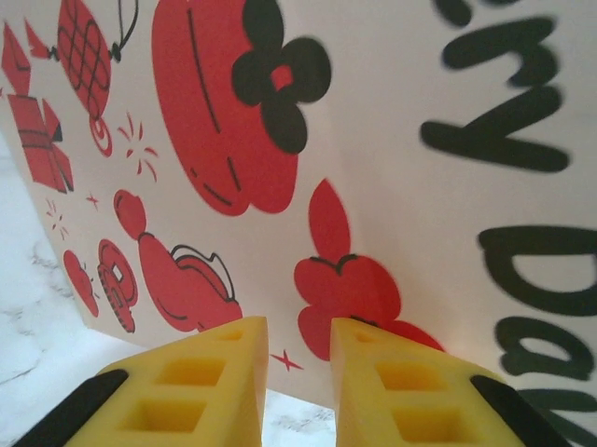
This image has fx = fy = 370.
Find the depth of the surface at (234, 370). about 6.5 cm
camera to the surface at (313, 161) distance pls about 7.9 cm
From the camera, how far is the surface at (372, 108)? about 6.6 cm
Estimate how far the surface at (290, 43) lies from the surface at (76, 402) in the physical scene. about 7.2 cm
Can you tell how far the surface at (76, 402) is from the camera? about 5.5 cm
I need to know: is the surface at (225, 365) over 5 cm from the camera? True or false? true
